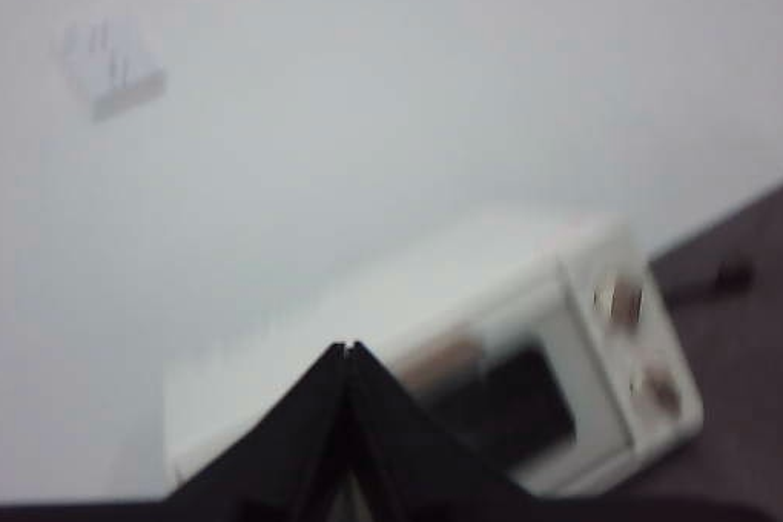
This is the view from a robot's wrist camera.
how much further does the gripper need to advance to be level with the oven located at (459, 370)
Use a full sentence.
The forward offset of the oven located at (459, 370) from the gripper's fingertips along the approach axis is 11.3 in.
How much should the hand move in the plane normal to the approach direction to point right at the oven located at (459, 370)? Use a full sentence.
In the end effector's frame, pointing the fingers straight at the oven located at (459, 370) calls for a shift of 2.8 in to the right and 6.9 in down.
